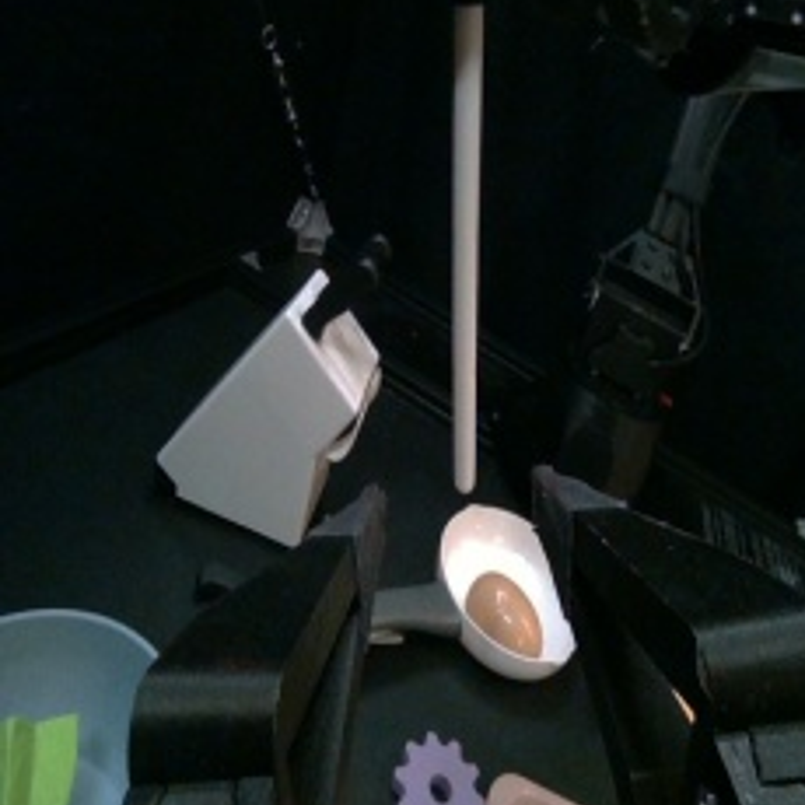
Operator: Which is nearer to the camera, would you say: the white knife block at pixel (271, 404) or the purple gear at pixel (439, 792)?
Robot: the purple gear
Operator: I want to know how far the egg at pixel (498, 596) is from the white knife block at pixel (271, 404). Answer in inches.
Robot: 7.7 in
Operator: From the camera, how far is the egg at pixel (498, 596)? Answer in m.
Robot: 0.411 m
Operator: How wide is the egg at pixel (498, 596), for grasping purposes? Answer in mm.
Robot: 37 mm
